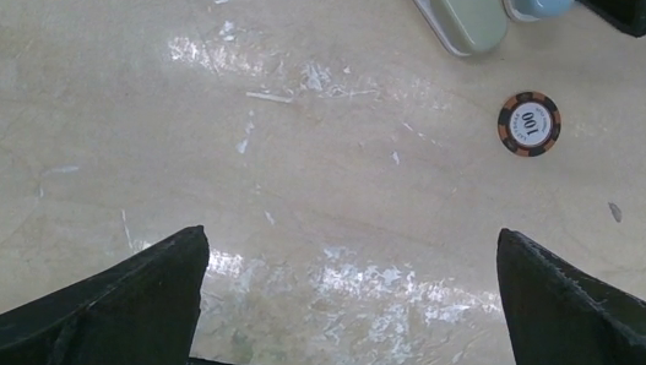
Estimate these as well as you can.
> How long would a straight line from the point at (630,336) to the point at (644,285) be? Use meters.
approx. 0.308 meters
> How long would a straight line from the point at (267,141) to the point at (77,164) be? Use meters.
approx. 0.106 meters
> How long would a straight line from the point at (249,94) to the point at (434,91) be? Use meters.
approx. 0.108 meters
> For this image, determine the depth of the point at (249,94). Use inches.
approx. 12.0 inches
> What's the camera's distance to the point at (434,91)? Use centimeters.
approx. 30.7 centimeters
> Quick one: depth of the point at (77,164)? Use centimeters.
approx. 31.0 centimeters
